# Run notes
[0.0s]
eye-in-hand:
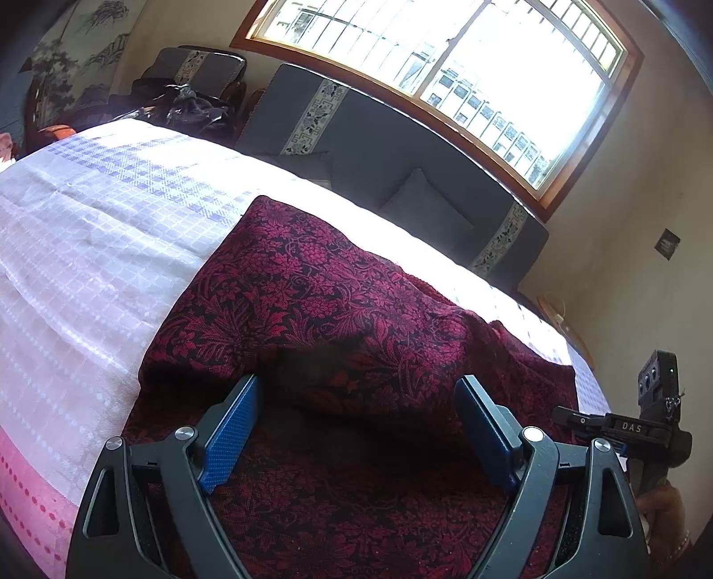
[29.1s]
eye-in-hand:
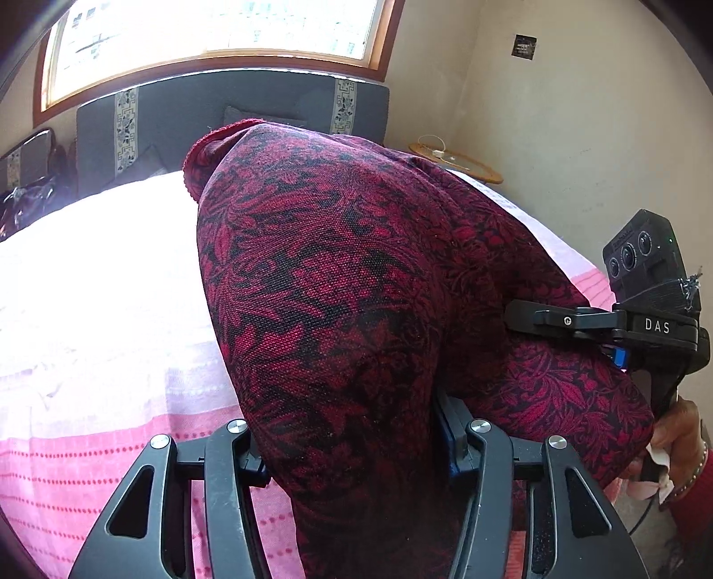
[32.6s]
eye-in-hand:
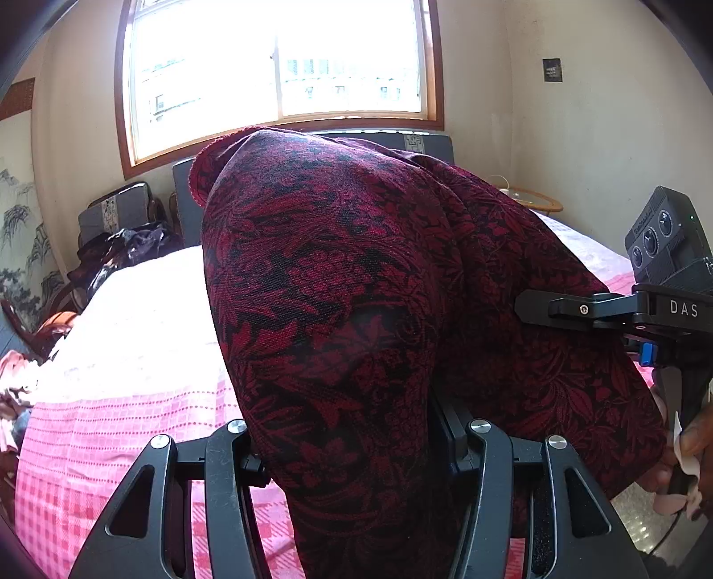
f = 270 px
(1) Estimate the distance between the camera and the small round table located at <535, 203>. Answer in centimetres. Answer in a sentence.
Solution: The z-distance from the camera to the small round table located at <535, 203> is 115.2 cm.
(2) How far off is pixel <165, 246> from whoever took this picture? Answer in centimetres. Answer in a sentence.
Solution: Pixel <165, 246> is at a depth of 83.5 cm.
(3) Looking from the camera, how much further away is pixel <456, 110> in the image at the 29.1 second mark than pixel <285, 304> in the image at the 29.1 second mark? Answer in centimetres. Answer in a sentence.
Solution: How much farther pixel <456, 110> in the image at the 29.1 second mark is than pixel <285, 304> in the image at the 29.1 second mark from the camera: 144.6 cm.
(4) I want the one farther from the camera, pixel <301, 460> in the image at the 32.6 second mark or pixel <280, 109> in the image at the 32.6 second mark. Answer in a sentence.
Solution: Of pixel <301, 460> in the image at the 32.6 second mark and pixel <280, 109> in the image at the 32.6 second mark, the one with the larger depth is pixel <280, 109> in the image at the 32.6 second mark.
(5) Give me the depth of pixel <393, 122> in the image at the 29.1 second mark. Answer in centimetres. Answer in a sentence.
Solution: Measured from the camera, pixel <393, 122> in the image at the 29.1 second mark is 141.0 cm away.
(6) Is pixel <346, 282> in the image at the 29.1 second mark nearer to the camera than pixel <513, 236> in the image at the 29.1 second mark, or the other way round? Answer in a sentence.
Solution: Out of pixel <513, 236> in the image at the 29.1 second mark and pixel <346, 282> in the image at the 29.1 second mark, closest to the camera is pixel <346, 282> in the image at the 29.1 second mark.
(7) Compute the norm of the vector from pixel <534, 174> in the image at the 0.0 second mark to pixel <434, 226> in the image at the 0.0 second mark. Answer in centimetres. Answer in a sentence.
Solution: Going straight from pixel <534, 174> in the image at the 0.0 second mark to pixel <434, 226> in the image at the 0.0 second mark covers 94.8 cm.
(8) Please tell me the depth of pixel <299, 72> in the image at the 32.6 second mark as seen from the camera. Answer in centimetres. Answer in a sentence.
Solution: The range from the camera to pixel <299, 72> in the image at the 32.6 second mark is 118.6 cm.
